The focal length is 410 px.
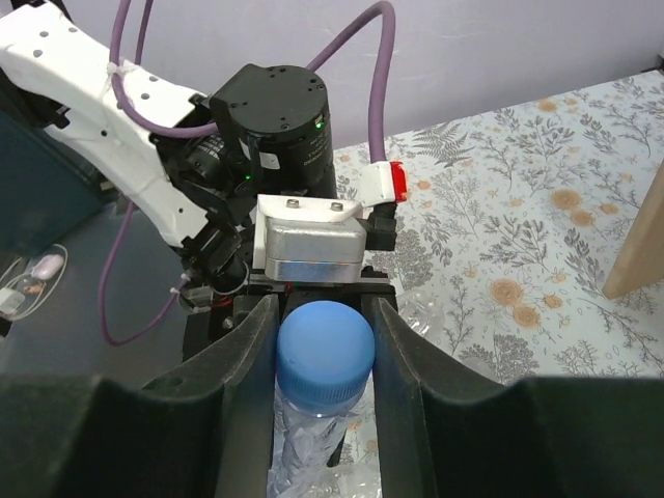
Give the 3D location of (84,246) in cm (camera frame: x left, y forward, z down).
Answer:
(50.8, 82.8, -1.5)

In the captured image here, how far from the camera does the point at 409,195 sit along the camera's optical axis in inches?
26.52

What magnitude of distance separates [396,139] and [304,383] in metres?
0.714

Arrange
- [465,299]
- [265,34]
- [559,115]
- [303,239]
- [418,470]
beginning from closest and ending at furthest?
[418,470] < [303,239] < [465,299] < [265,34] < [559,115]

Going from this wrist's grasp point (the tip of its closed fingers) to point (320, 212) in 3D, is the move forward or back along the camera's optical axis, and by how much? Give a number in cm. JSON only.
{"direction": "forward", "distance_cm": 2.7}

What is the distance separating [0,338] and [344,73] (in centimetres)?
78.2

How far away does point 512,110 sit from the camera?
73.3 cm

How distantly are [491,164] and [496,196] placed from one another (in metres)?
0.074

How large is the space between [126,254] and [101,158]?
1.245 feet

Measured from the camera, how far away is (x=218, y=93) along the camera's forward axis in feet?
0.761

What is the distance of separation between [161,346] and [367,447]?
35.4 centimetres

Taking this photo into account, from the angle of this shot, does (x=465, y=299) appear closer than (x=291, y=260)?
No

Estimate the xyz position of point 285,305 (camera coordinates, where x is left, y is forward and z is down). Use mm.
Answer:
(25, 221, 28)

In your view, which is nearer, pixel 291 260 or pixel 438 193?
pixel 291 260

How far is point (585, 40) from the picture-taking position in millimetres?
696

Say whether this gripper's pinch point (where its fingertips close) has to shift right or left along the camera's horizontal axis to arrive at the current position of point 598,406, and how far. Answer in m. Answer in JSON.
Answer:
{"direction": "right", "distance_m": 0.023}

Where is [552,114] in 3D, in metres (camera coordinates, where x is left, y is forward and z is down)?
(-0.380, 0.698, -0.240)

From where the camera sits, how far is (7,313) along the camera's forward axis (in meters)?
0.758

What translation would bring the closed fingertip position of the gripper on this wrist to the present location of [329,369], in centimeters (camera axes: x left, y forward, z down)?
(-0.1, -3.5, 1.4)

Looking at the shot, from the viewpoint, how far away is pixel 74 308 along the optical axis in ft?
2.387

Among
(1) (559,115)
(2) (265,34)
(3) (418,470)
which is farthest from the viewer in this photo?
(1) (559,115)

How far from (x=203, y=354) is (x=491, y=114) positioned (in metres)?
0.774

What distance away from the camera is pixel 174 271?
714 mm

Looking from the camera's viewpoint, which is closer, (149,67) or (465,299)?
(465,299)

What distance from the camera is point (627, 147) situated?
0.615 meters

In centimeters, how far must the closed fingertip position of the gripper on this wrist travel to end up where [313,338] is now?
3.0

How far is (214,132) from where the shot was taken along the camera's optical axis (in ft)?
1.000
